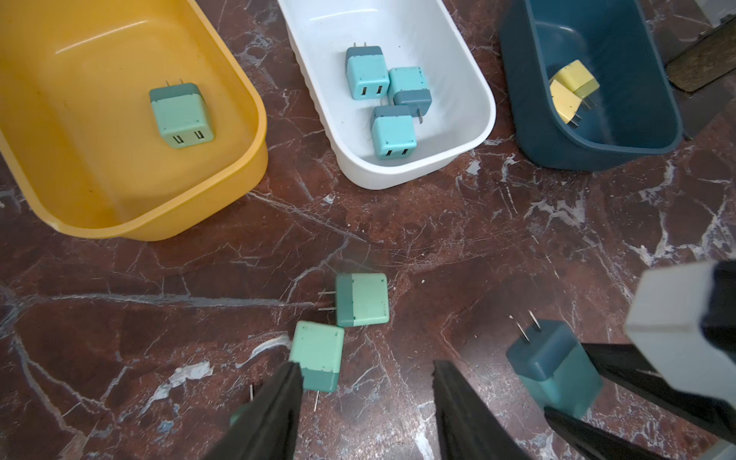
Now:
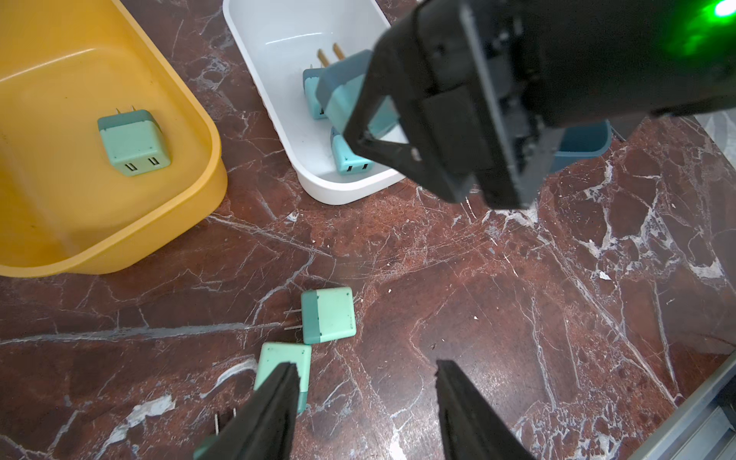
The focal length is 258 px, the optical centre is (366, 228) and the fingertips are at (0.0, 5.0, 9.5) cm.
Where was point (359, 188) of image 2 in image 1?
[397, 173]
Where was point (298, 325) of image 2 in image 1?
[331, 307]
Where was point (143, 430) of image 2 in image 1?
[184, 392]
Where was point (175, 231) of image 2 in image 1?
[218, 205]
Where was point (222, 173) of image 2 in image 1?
[264, 150]
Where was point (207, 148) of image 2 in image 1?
[251, 124]
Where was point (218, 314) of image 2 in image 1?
[255, 289]
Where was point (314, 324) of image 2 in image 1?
[348, 307]
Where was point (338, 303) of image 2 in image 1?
[373, 289]
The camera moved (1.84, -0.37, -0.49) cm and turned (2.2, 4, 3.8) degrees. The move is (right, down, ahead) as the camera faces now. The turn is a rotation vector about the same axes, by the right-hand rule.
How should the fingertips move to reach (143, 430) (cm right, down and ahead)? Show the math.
Same point in image 1: (184, 392)
Lens distortion: small
Corrected for the turn = (184, 392) rotated by (-2.2, -4, -3.8) degrees = (163, 429)
Disparity in x = 163 - 143 = 20 px
Pixels from centre = 163 - 366 = -203 px
Depth = (focal length · move right - pixels from centre · move ahead) / disparity = (258 · 1.84 - (-203) · (-0.49)) / 20 = (474.72 - 99.47) / 20 = 375.25 / 20 = 18.8 cm
Right of the camera ≈ -16.3 cm
Down from the camera ≈ 13.8 cm
Offset = (right, down, depth) - fingertips = (-16.3, 13.8, 18.8) - (0.0, 5.0, 9.5) = (-16.3, 8.8, 9.3) cm
Would the fingertips close on that exact spot? no
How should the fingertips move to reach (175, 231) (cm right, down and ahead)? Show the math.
Same point in image 1: (218, 205)
Lens distortion: small
Corrected for the turn = (218, 205) rotated by (-2.2, -4, -3.8) degrees = (192, 225)
Disparity in x = 192 - 175 = 17 px
Pixels from centre = 192 - 366 = -174 px
Depth = (focal length · move right - pixels from centre · move ahead) / disparity = (258 · 1.84 - (-174) · (-0.49)) / 17 = (474.72 - 85.26) / 17 = 389.46 / 17 = 22.9 cm
Right of the camera = (x - centre x) · depth / focal length = (175 - 366) · 22.9 / 258 = -17.0 cm
Down from the camera = (y - centre y) · depth / focal length = (231 - 228) · 22.9 / 258 = 0.3 cm
Offset = (right, down, depth) - fingertips = (-17.0, 0.3, 22.9) - (0.0, 5.0, 9.5) = (-17.0, -4.7, 13.4) cm
Would the fingertips close on that exact spot? no
